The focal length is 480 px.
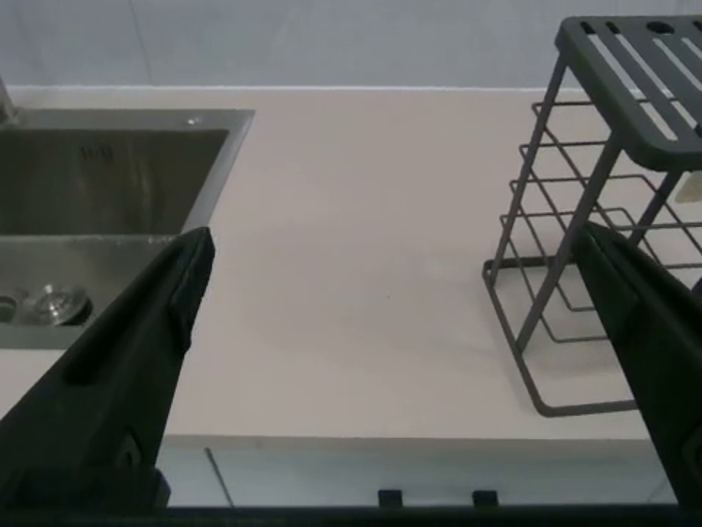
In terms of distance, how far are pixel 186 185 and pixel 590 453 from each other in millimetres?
567

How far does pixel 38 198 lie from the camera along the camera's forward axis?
0.674m

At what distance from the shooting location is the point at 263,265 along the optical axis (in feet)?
1.465

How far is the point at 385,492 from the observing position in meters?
0.397

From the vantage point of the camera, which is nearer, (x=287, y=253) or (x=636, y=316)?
(x=636, y=316)

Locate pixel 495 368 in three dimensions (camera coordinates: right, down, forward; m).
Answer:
(0.111, 0.081, 0.364)

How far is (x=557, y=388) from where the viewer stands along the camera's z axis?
346 millimetres

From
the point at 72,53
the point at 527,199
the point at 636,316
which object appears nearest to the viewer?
the point at 636,316

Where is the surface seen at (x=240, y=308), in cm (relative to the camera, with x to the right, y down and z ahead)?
(-9.5, 3.8, 40.9)

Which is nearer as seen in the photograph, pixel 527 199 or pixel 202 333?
pixel 202 333

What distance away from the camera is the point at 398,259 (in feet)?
1.479

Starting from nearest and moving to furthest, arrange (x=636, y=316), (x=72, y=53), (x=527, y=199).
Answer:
(x=636, y=316) < (x=527, y=199) < (x=72, y=53)

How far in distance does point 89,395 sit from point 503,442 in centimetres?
30.6

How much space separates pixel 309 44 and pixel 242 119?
0.157 metres

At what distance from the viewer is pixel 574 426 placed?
328 millimetres

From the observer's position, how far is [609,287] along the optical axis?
4.32 inches

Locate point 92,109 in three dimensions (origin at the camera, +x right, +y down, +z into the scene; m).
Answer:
(-0.358, -0.214, 0.668)

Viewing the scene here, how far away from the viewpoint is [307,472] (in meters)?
0.370

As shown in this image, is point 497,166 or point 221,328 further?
point 497,166

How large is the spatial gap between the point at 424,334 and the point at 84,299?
452 mm

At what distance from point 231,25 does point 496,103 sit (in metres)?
0.395

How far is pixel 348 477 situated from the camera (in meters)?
0.374

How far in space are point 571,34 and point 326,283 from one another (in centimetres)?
26.5
